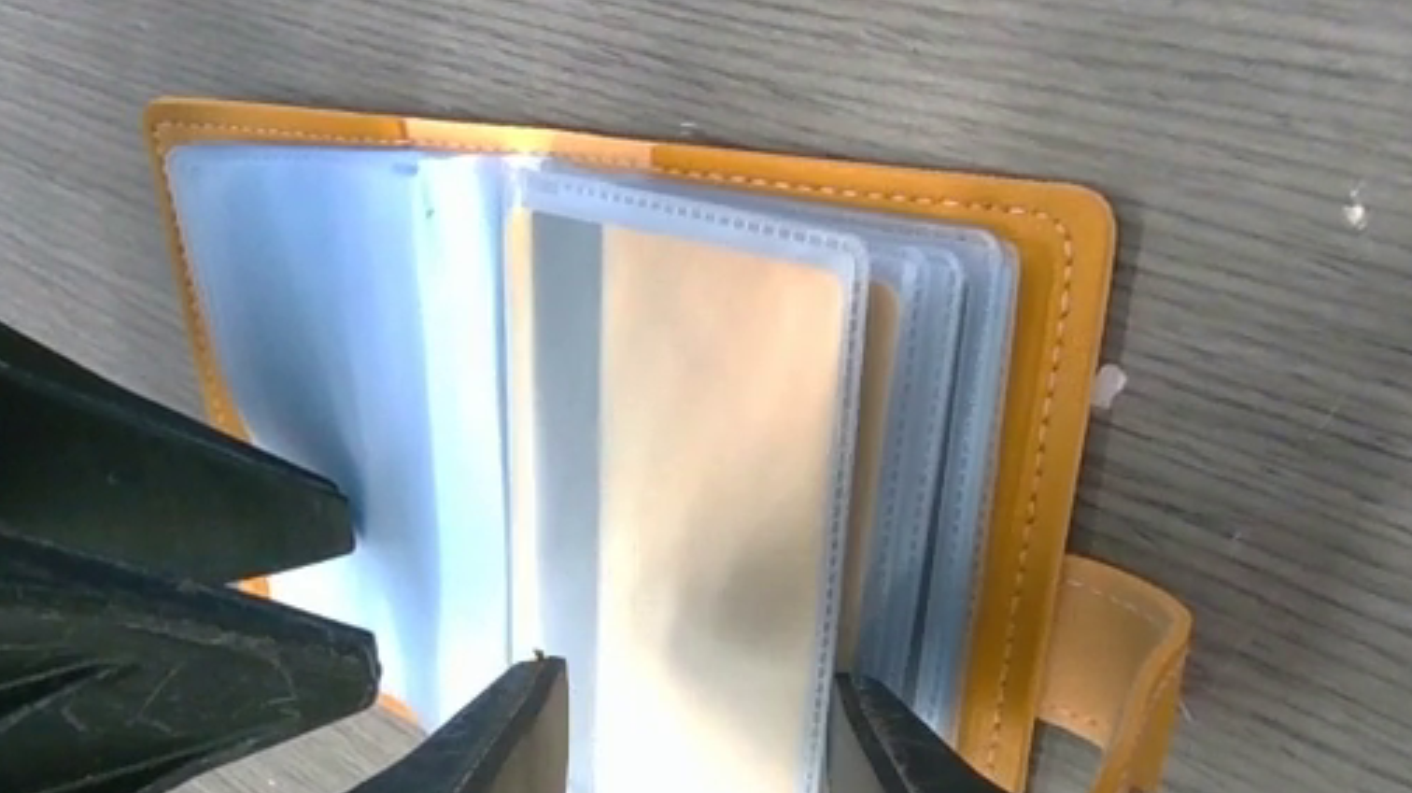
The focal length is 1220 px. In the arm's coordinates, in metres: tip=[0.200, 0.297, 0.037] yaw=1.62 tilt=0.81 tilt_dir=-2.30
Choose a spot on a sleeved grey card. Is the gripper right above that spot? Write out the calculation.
Sleeved grey card: pixel (704, 472)
Where the gripper would land: (735, 668)
Offset right in the picture ≈ -0.004 m
Offset up in the picture ≈ 0.026 m
Picture right, in the arm's axes = (cos(yaw), sin(yaw)) = (cos(1.62), sin(1.62)) = (-0.049, 0.999)
Picture up, in the arm's axes = (-sin(yaw), cos(yaw)) = (-0.999, -0.049)
Move = offset right * picture right + offset up * picture up = -0.004 * (-0.049, 0.999) + 0.026 * (-0.999, -0.049) = (-0.026, -0.005) m
New position = tip + move = (0.200, 0.297) + (-0.026, -0.005) = (0.174, 0.292) m
Length of the move = sqrt((-0.026)^2 + (-0.005)^2) = 0.026 m
Lined up (within 0.02 m)? 0.026 >= 0.02, so no
